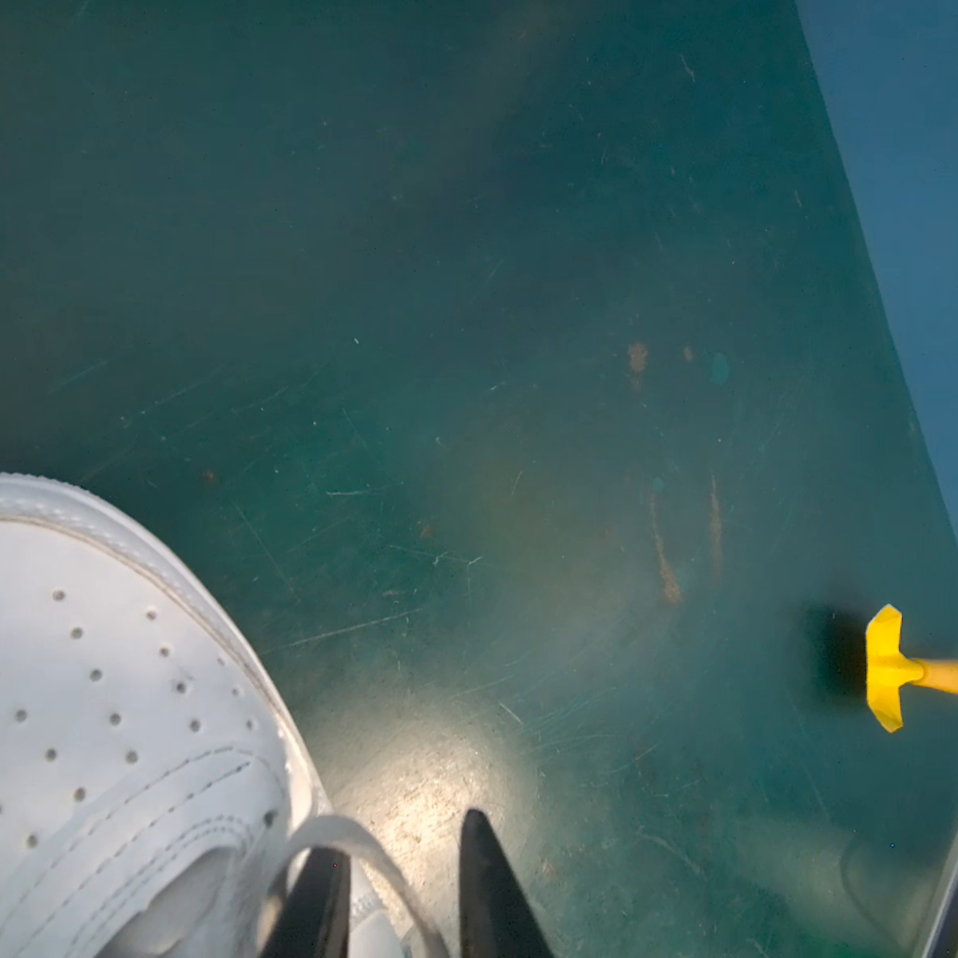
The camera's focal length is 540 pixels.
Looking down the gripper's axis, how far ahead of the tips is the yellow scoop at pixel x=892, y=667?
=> The approach depth from the fingertips to the yellow scoop at pixel x=892, y=667 is about 0.204 metres.
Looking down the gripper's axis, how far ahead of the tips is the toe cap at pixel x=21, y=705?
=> The approach depth from the fingertips to the toe cap at pixel x=21, y=705 is about 0.018 metres.
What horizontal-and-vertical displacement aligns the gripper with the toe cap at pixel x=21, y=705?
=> For a straight-on approach to the toe cap at pixel x=21, y=705, shift the end effector 0.074 metres left and 0.010 metres up.
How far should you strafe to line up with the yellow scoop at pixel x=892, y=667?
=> Lining my fingers up with the yellow scoop at pixel x=892, y=667 takes a sideways move of 0.318 metres right.
